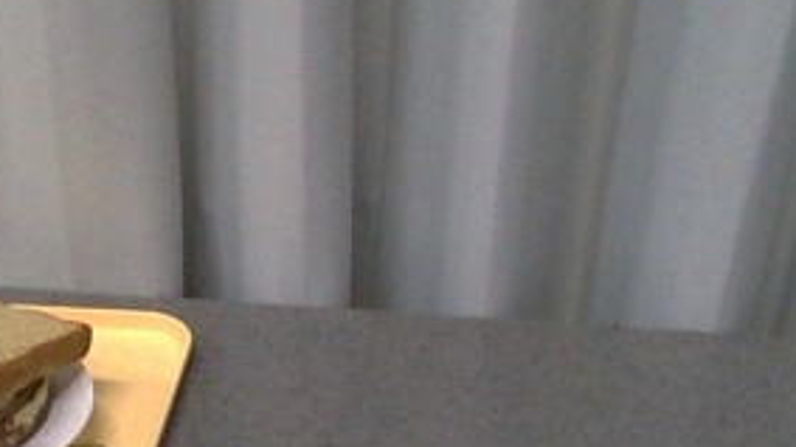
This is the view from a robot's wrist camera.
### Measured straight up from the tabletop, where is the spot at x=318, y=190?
8.0 cm

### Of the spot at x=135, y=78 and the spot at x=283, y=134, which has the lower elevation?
the spot at x=283, y=134

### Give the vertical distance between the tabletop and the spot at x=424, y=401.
0.0 cm

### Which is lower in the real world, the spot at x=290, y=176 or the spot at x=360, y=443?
the spot at x=360, y=443

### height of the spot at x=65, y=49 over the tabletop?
16.8 cm

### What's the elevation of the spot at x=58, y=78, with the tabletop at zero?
15.1 cm

